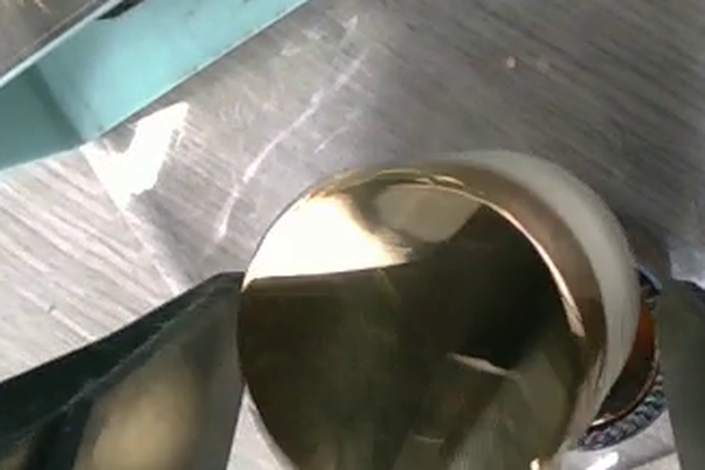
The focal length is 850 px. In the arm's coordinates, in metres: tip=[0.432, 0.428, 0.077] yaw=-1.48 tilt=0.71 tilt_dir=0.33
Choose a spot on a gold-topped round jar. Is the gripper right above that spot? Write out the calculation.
Gold-topped round jar: pixel (399, 343)
Spot straight below the gripper: (451, 295)
Offset right in the picture ≈ -0.001 m
Offset up in the picture ≈ 0.001 m
Picture right, in the arm's axes = (cos(yaw), sin(yaw)) = (cos(-1.48), sin(-1.48)) = (0.091, -0.996)
Picture up, in the arm's axes = (-sin(yaw), cos(yaw)) = (0.996, 0.091)
Move = offset right × picture right + offset up × picture up = -0.001 × (0.091, -0.996) + 0.001 × (0.996, 0.091) = (0.001, 0.001) m
New position = tip + move = (0.432, 0.428) + (0.001, 0.001) = (0.433, 0.429) m
Distance to move = √(0.001² + 0.001²) = 0.001 m
Lined up (within 0.02 m)? 0.001 < 0.02, so yes
